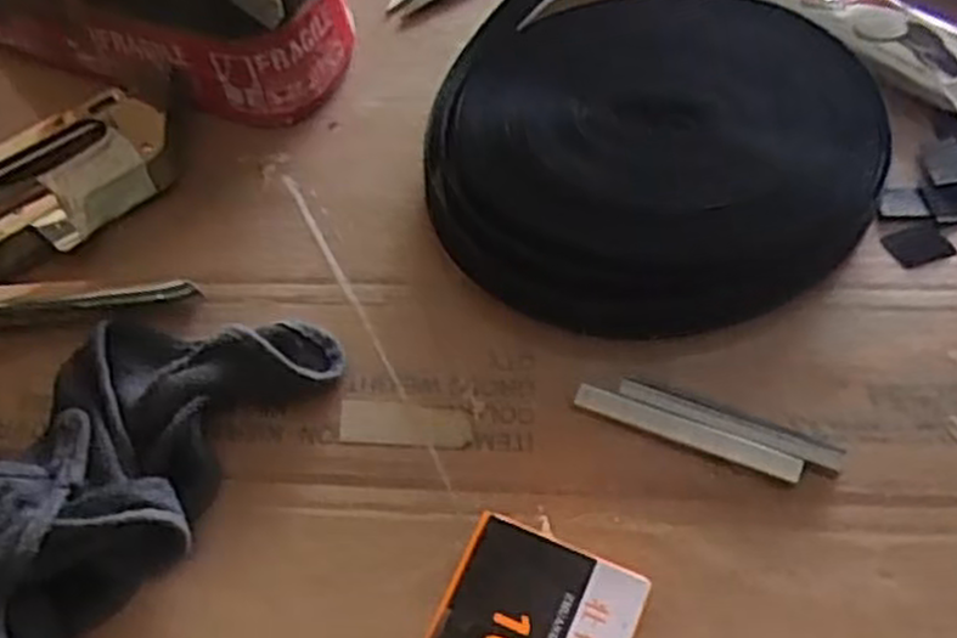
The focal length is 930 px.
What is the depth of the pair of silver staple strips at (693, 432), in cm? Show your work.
Edges: (581, 384), (839, 474)
True size: about 10.6 cm
Apparent size = sqrt((839 - 581)^2 + (474 - 384)^2) = 273 px
Depth = focal length * true size / apparent size = 930 * 10.6 / 273 = 36.1 cm
